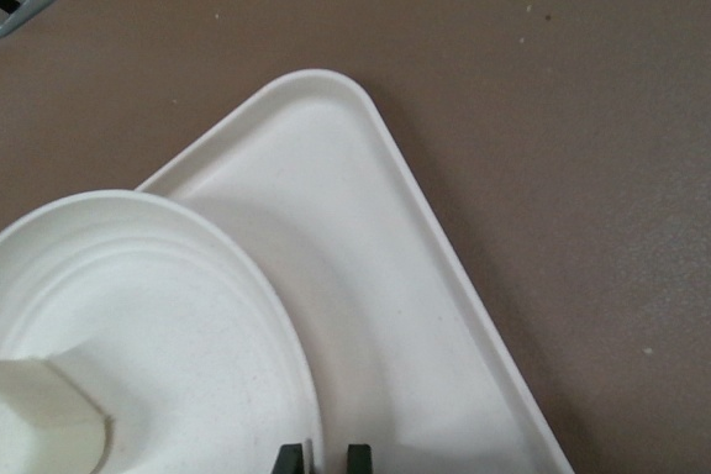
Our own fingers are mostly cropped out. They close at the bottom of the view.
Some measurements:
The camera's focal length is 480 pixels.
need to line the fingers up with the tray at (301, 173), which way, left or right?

left

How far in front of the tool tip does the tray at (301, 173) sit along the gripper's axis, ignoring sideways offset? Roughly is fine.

3 cm

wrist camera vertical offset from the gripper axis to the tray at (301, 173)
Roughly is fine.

up 10 cm

